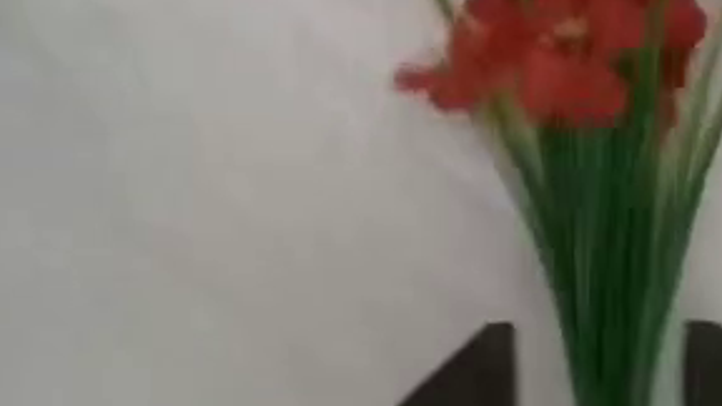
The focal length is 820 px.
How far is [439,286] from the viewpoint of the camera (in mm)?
229

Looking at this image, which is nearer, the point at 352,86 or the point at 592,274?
the point at 592,274

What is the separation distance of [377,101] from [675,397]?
118 millimetres

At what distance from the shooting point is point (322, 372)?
23.6cm

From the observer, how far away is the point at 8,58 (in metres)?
0.269

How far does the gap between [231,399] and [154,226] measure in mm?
55

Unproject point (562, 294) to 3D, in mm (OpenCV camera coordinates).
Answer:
(54, 24, 210)

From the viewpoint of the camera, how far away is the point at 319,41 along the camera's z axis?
24.4cm

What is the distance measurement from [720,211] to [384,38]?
10.7 cm

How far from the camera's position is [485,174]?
22.8 centimetres

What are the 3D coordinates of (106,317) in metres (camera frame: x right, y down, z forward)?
(-0.072, 0.033, 0.254)

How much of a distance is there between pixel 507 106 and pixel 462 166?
0.070 ft

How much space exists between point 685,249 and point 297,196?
11.1 centimetres

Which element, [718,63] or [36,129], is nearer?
[718,63]

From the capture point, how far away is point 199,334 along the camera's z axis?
0.808 ft

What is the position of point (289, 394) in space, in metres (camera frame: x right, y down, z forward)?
(-0.019, 0.054, 0.238)

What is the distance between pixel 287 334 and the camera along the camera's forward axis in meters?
0.239

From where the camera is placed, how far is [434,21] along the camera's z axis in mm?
235

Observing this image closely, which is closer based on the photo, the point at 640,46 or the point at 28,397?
the point at 640,46

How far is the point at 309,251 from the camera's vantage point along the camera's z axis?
0.240 m

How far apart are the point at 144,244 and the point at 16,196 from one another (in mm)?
42
